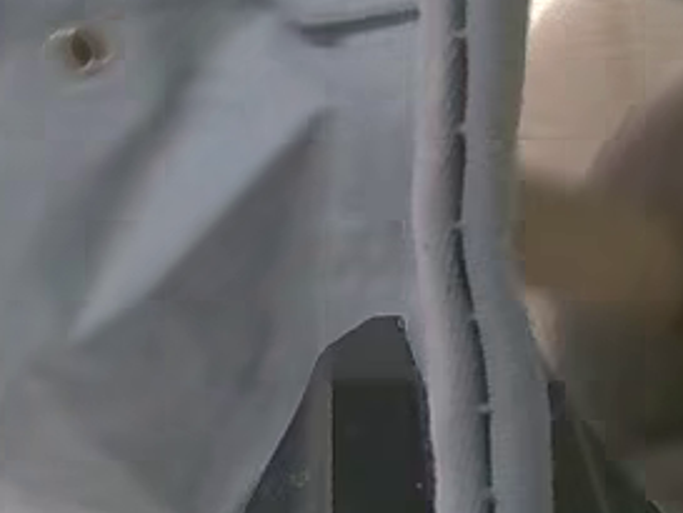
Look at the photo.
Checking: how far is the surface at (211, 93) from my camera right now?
10.9 centimeters
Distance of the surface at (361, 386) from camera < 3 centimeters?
Nope
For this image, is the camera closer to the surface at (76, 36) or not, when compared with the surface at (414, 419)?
Nope
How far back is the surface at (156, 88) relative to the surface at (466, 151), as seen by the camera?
4.2 centimeters
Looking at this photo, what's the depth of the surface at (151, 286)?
10.7 centimeters
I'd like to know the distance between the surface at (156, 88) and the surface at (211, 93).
0.6 centimeters
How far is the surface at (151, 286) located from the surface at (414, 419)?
4.7 centimeters
